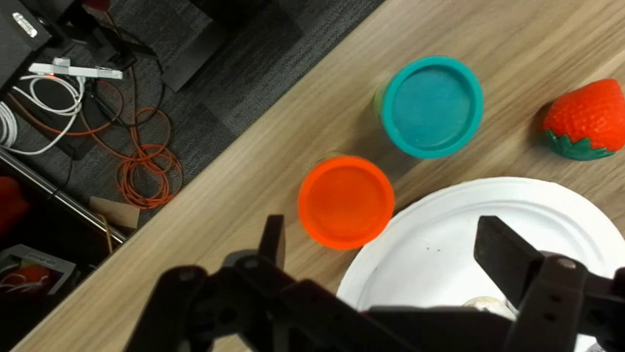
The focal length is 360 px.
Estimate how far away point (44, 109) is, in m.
1.239
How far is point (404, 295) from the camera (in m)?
0.266
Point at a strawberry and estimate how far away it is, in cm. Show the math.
Position in the image: (588, 120)
Edges: (576, 89), (597, 159)
Apparent size = √((597 - 576)² + (159 - 89)²) = 73 px
Physical size ≈ 4.3 cm
Distance from the camera = focal length · physical size / apparent size = 360 · 4.3 / 73 = 21.2 cm
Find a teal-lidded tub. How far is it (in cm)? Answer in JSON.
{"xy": [432, 107], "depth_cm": 18.4}
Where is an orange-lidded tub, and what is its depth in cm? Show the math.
Position in the image: (345, 202)
Edges: (298, 202), (394, 202)
Apparent size = 394 - 298 = 96 px
Physical size ≈ 5.1 cm
Distance from the camera = focal length · physical size / apparent size = 360 · 5.1 / 96 = 19.1 cm
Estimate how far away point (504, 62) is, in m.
0.229
